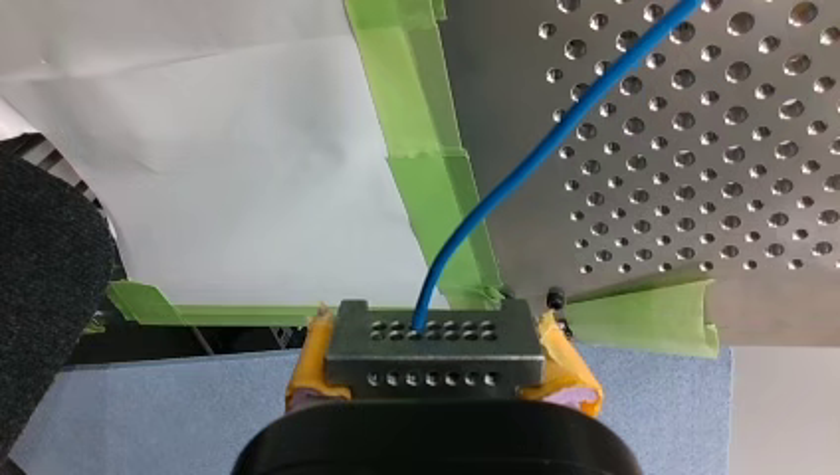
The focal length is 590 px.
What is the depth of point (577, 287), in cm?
35.1
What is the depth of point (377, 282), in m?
0.396
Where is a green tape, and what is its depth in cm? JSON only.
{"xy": [648, 321], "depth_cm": 34.7}
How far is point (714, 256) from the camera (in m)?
0.309
